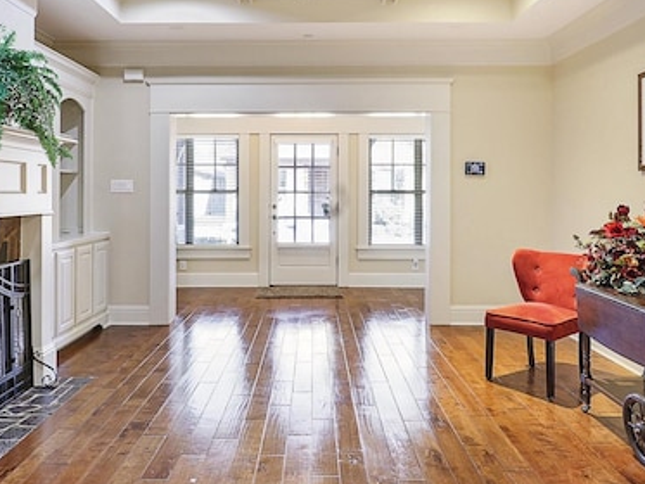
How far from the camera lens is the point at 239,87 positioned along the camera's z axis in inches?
205

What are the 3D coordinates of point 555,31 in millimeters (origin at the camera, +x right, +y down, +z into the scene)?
(2035, -1839, 4861)

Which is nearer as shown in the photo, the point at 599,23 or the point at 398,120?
the point at 599,23

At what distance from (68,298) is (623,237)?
3.88m

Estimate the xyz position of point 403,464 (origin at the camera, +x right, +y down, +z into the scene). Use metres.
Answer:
(0.37, 1.00, 2.73)

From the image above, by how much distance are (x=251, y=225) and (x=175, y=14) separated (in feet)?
11.1

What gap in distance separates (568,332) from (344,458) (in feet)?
5.30

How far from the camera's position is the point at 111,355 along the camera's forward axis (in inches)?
174

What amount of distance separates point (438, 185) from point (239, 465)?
3428mm

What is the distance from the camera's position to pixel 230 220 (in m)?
7.45

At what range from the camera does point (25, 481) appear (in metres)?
2.54

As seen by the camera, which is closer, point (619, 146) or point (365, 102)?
point (619, 146)

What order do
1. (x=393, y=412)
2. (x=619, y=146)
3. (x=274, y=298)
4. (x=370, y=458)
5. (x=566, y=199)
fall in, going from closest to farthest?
(x=370, y=458), (x=393, y=412), (x=619, y=146), (x=566, y=199), (x=274, y=298)

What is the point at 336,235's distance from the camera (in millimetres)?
7462

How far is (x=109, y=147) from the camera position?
17.1ft

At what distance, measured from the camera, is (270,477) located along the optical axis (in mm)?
2587

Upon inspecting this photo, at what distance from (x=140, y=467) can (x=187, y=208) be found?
5.06m

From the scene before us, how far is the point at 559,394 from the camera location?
363 cm

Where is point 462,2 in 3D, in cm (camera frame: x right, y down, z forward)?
(115, -197, 454)

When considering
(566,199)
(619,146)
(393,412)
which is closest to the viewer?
(393,412)

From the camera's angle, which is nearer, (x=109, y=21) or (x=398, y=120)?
(x=109, y=21)

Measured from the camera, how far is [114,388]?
12.1ft

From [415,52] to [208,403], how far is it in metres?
3.58
